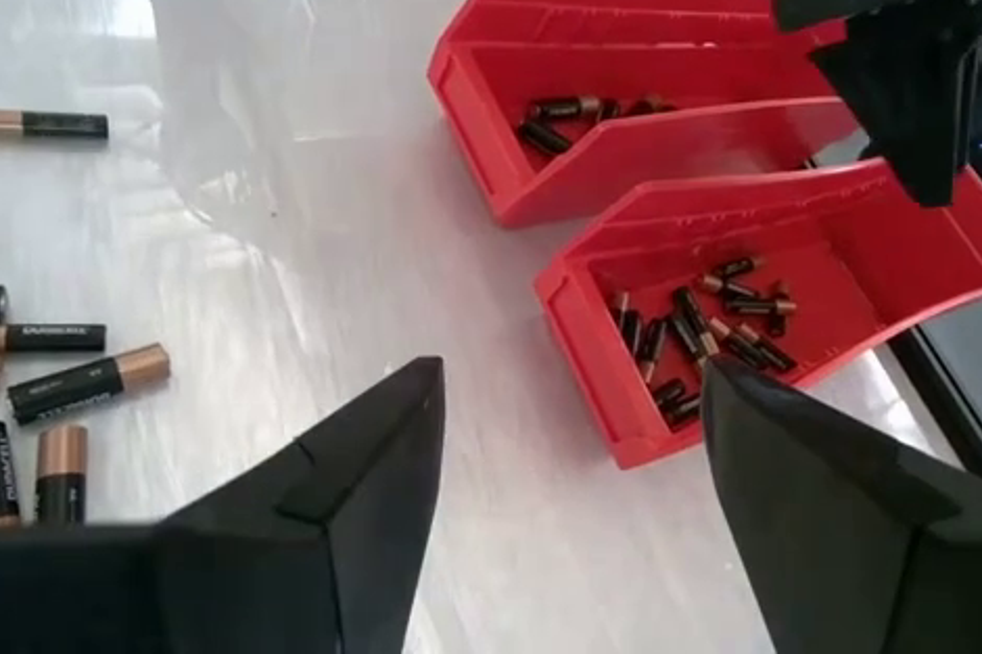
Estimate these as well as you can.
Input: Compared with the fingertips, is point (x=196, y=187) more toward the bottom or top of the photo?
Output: top
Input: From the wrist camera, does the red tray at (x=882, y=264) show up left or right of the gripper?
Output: right
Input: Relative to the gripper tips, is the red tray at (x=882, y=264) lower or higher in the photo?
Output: higher
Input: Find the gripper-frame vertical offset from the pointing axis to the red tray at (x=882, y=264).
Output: down 0.101m
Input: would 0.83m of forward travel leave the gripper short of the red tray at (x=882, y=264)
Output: no
